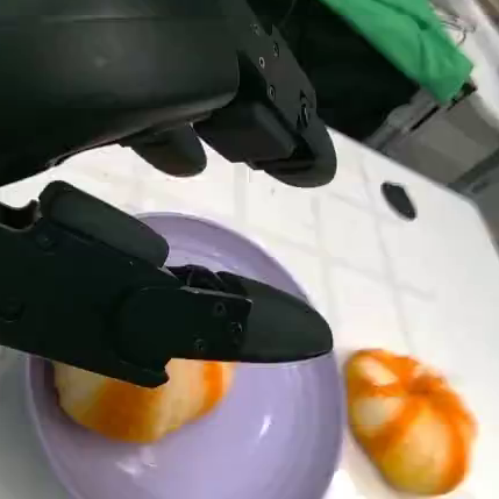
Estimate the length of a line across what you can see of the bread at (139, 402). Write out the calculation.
Actual size: about 8.2 cm
Edges: (59, 404), (221, 400)
Apparent size = sqrt((221 - 59)^2 + (404 - 400)^2) = 162 px
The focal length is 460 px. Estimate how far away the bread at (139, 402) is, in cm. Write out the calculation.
Depth = focal length * actual size / apparent size = 460 * 8.2 / 162 = 23.3 cm
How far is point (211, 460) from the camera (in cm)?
25.2
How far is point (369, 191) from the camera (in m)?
0.54
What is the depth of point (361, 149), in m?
0.59
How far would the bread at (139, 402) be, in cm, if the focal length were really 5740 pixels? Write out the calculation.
Depth = focal length * actual size / apparent size = 5740 * 8.2 / 162 = 290.5 cm
